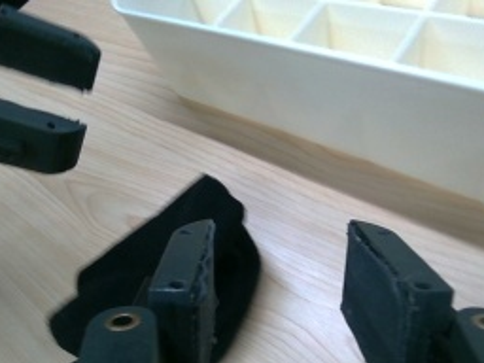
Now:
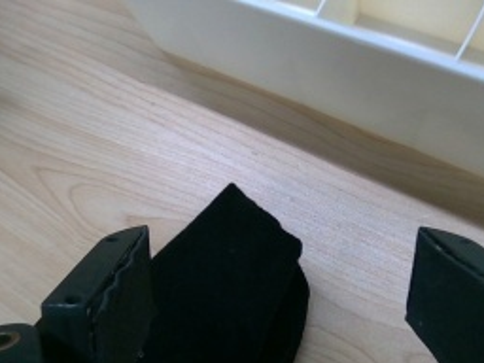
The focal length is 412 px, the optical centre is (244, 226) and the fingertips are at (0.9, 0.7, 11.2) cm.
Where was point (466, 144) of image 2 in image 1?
[399, 143]
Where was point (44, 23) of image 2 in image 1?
[97, 82]
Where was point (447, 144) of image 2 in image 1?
[388, 147]
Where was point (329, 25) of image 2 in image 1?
[296, 45]
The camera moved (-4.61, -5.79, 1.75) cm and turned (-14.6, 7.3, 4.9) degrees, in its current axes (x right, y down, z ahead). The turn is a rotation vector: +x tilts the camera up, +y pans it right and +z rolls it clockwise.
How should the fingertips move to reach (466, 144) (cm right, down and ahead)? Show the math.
Same point in image 1: (399, 143)
Lens distortion: small
Corrected for the turn = (399, 143) rotated by (14.6, -7.3, -4.9) degrees = (340, 19)
Shift in x = 340 − 466 = -126 px
Pixels from centre = 340 − 244 = 96 px
Depth = (focal length × move right − pixels from centre × move ahead) / shift = (412 × (-4.61) − 96 × 1.75) / (-126) = (-1899.32 − 168) / (-126) = -2067.32 / (-126) = 16.4 cm
Right of the camera = (x − centre x) × depth / focal length = (466 − 244) × 16.4 / 412 = 8.8 cm
Down from the camera = (y − centre y) × depth / focal length = (144 − 226) × 16.4 / 412 = -3.3 cm
From the fingertips = (right, down, depth) − fingertips = (8.8, -3.3, 16.4) − (0.9, 0.7, 11.2) = (7.9, -4.0, 5.2) cm
Between the fingers? no
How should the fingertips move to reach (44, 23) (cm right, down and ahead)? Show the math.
Same point in image 1: (97, 82)
Lens distortion: small
Corrected for the turn = (97, 82) rotated by (14.6, -7.3, -4.9) degrees = (-11, -46)
Shift in y = -46 − 23 = -69 px
Pixels from centre = -46 − 226 = -272 px
Depth = (focal length × move down − pixels from centre × move ahead) / shift = (412 × (-5.79) − (-272) × 1.75) / (-69) = (-2385.48 − (-476)) / (-69) = -1909.48 / (-69) = 27.7 cm
Right of the camera ≈ -13.6 cm
Down from the camera ≈ -13.8 cm
From the fingertips = (right, down, depth) − fingertips = (-13.6, -13.8, 27.7) − (0.9, 0.7, 11.2) = (-14.5, -14.5, 16.5) cm
Between the fingers? no
